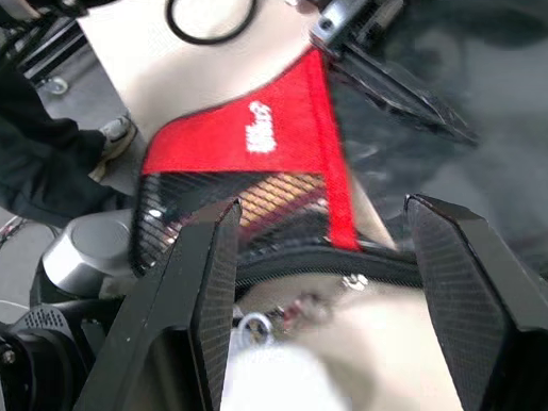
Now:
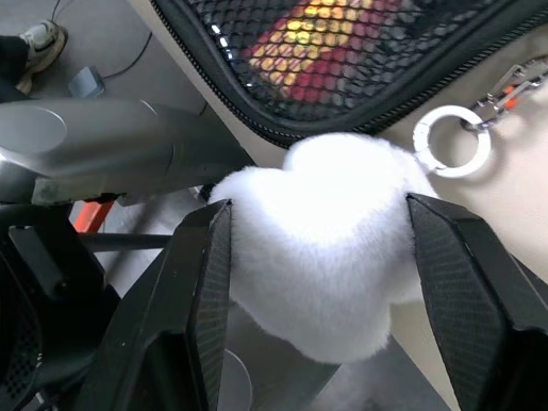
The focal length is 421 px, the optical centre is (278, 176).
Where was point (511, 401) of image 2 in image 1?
on the gripper
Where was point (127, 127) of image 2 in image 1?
hidden
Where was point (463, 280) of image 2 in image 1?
on the gripper
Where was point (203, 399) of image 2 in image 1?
on the gripper
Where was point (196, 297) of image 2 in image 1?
on the gripper
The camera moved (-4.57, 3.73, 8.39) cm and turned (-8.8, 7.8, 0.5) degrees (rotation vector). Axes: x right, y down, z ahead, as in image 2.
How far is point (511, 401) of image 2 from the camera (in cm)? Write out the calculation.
Match in image 1: it moves with the camera, so can't triangulate
Estimated depth ≈ 6.6 cm
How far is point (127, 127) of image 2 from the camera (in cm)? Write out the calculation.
Match in image 1: hidden, so can't triangulate
Estimated depth ≈ 37.2 cm
